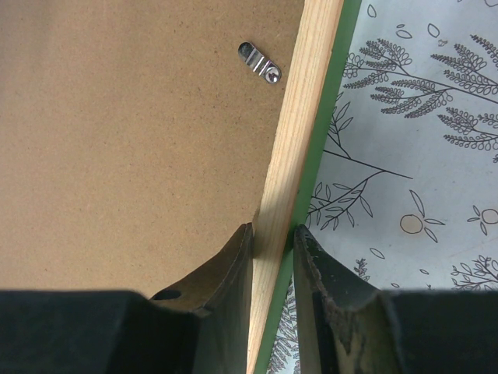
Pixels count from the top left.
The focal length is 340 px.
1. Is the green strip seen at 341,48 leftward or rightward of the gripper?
right
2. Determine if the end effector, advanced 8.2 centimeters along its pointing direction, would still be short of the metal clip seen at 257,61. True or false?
False.
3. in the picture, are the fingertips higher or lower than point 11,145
In the picture, the fingertips appear lower than point 11,145.
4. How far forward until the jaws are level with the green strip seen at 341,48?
Roughly 4.6 centimeters.
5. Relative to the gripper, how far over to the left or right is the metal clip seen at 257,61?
From here, 0.7 centimeters left.
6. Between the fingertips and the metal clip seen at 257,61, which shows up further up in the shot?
The metal clip seen at 257,61 is further up in the shot.
